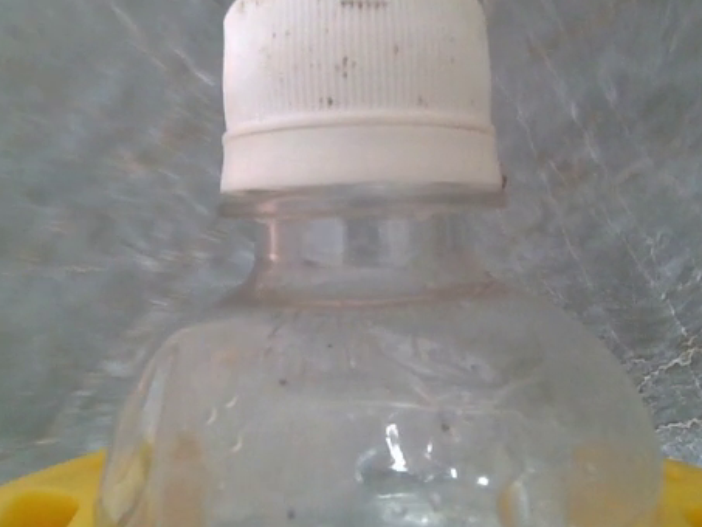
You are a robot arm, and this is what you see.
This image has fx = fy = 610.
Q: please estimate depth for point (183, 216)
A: The estimated depth of point (183, 216) from the camera is 0.252 m.
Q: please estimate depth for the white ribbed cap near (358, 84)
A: The estimated depth of the white ribbed cap near (358, 84) from the camera is 0.073 m.
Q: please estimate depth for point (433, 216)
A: The estimated depth of point (433, 216) from the camera is 0.077 m.
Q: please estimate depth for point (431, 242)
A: The estimated depth of point (431, 242) from the camera is 0.077 m.
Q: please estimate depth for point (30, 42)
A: The estimated depth of point (30, 42) from the camera is 0.294 m.
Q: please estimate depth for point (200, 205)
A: The estimated depth of point (200, 205) from the camera is 0.249 m.
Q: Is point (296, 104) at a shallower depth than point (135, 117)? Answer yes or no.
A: yes
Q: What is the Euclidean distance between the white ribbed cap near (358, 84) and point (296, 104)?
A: The segment joining the white ribbed cap near (358, 84) and point (296, 104) has a length of 0.008 m.
